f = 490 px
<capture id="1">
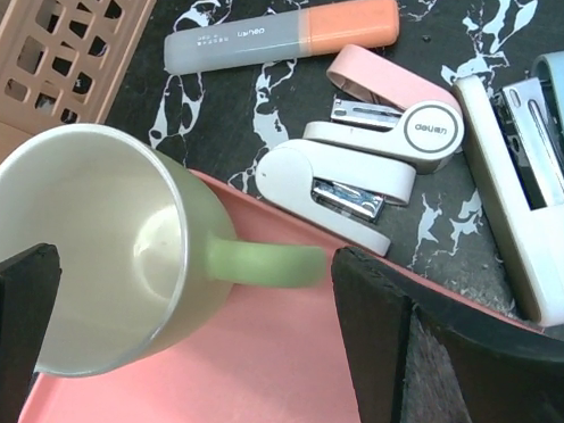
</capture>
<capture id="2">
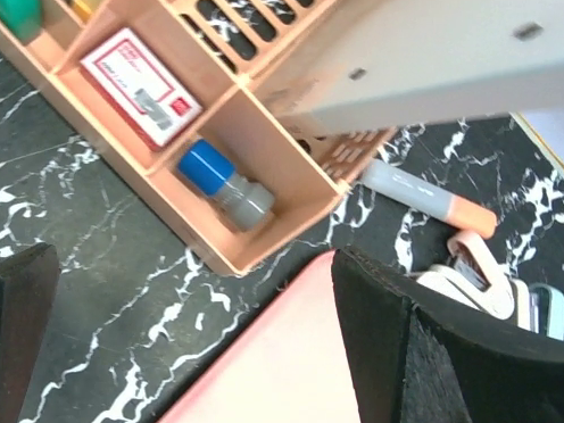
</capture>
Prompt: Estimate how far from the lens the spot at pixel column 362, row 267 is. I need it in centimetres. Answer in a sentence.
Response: The camera sees the spot at pixel column 362, row 267 at a depth of 12.5 cm.

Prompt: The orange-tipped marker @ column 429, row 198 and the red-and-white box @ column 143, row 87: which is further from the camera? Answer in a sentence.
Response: Of the orange-tipped marker @ column 429, row 198 and the red-and-white box @ column 143, row 87, the one with the larger depth is the orange-tipped marker.

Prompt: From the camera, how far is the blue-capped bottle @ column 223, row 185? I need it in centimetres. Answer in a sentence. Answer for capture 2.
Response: The camera is separated from the blue-capped bottle @ column 223, row 185 by 31.4 cm.

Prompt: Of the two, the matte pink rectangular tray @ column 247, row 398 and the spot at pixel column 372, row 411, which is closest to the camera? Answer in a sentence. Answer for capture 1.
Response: When the matte pink rectangular tray @ column 247, row 398 and the spot at pixel column 372, row 411 are compared by distance to the camera, the closer is the spot at pixel column 372, row 411.

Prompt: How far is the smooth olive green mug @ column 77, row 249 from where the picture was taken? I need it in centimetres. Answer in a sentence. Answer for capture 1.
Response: The depth of the smooth olive green mug @ column 77, row 249 is 20.7 cm.

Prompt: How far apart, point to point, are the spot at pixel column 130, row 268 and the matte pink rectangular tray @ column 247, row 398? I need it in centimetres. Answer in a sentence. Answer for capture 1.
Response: The matte pink rectangular tray @ column 247, row 398 lies at a distance from the spot at pixel column 130, row 268 of about 8.5 cm.

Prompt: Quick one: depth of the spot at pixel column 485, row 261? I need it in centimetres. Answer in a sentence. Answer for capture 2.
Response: Measured from the camera, the spot at pixel column 485, row 261 is 39.8 cm away.

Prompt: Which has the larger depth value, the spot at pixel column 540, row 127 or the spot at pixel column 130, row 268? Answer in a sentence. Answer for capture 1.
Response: Between the spot at pixel column 540, row 127 and the spot at pixel column 130, row 268, the more distant from the lens is the spot at pixel column 130, row 268.

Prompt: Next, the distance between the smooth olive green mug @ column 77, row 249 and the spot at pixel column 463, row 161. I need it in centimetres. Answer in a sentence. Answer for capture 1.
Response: The real-world distance between the smooth olive green mug @ column 77, row 249 and the spot at pixel column 463, row 161 is approximately 17.7 cm.

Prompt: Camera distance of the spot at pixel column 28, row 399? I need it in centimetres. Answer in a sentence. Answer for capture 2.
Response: The image puts the spot at pixel column 28, row 399 at a depth of 27.6 cm.

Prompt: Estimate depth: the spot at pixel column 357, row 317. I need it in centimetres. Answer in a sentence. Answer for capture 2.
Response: The z-distance from the camera to the spot at pixel column 357, row 317 is 12.8 cm.

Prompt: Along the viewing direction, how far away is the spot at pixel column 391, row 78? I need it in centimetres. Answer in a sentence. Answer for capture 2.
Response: The camera is separated from the spot at pixel column 391, row 78 by 23.4 cm.

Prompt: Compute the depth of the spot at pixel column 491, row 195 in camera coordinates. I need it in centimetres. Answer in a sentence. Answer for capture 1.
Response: Looking through the camera, the spot at pixel column 491, row 195 is about 21.2 cm away.

